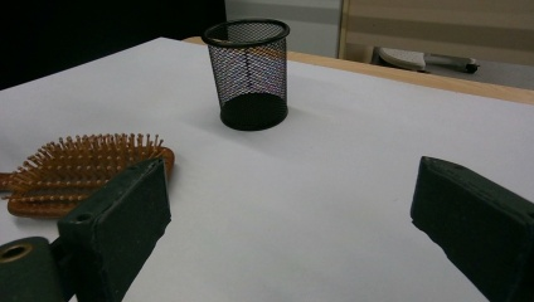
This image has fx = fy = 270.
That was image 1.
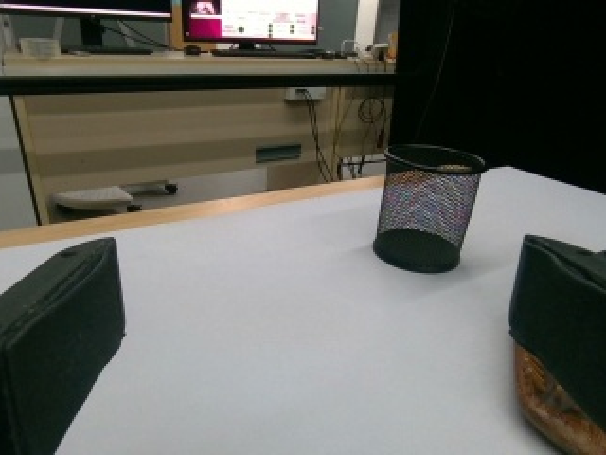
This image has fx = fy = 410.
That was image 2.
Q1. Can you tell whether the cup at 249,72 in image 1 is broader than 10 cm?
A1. nope

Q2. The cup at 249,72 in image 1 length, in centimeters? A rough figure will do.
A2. about 13 cm

